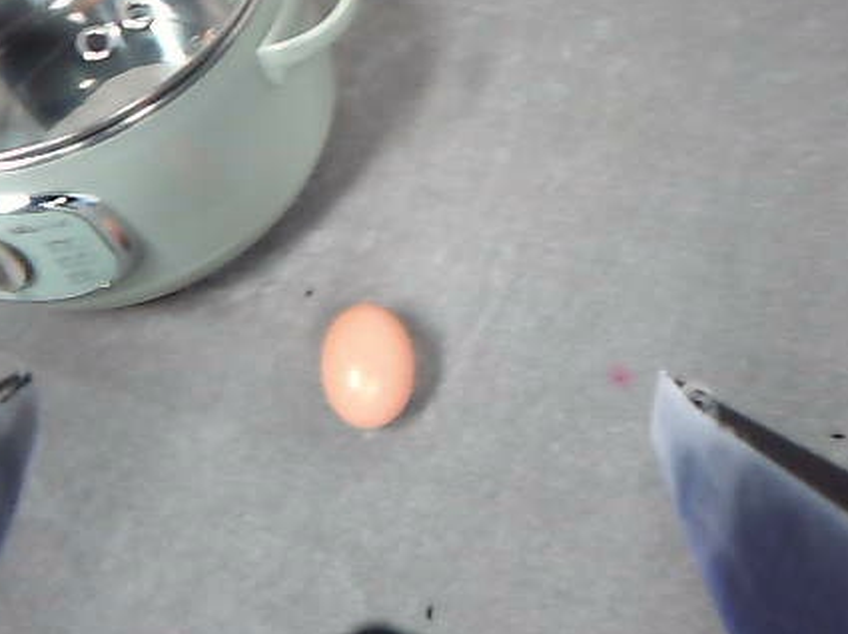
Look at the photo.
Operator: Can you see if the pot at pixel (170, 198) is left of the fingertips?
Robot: yep
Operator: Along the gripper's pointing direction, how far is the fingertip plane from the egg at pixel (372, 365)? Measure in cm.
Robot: 23.3
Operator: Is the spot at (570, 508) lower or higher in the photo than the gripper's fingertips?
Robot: lower
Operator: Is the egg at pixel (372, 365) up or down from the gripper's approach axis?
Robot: down
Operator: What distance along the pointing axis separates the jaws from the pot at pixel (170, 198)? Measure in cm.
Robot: 26.5
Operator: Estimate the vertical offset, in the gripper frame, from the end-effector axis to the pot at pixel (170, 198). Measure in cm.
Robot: down by 6.3
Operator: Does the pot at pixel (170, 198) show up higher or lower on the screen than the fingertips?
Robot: higher
